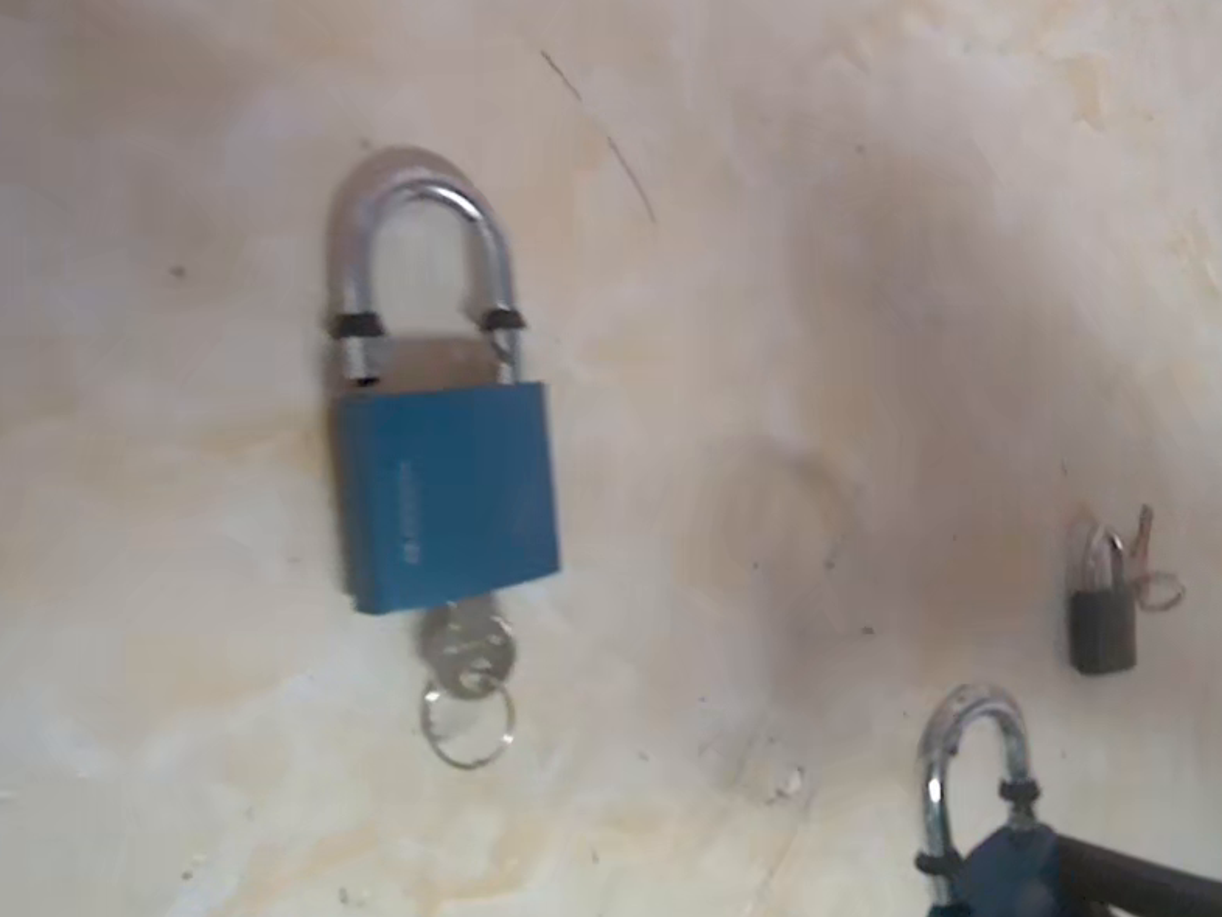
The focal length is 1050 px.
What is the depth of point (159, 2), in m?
0.19
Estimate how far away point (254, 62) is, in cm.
19.8
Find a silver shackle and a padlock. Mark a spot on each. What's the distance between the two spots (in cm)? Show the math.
Silver shackle: at (400, 179), depth ≈ 21.5 cm
Padlock: at (442, 457), depth ≈ 20.3 cm
Difference across the image ≈ 5.4 cm
Depth difference = 21.5 - 20.3 = 1.2 cm
Total distance = √(difference across the image² + depth difference²) = √(5.4² + 1.2²) = 5.5 cm
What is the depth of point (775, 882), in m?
0.28
